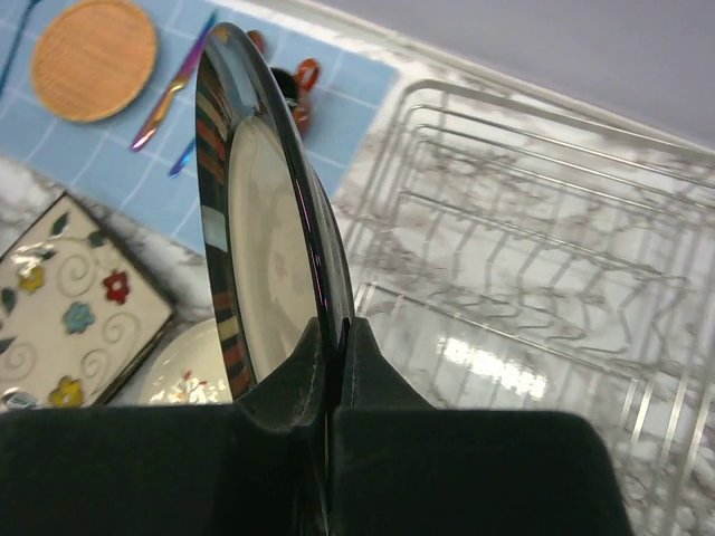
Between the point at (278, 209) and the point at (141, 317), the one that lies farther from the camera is the point at (141, 317).
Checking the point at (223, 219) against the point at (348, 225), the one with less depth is the point at (223, 219).
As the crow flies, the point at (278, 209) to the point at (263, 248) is 0.04 meters.
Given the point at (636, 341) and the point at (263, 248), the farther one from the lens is the point at (636, 341).
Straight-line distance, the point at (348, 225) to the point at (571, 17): 0.30 meters.
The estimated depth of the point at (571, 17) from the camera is 0.40 meters.
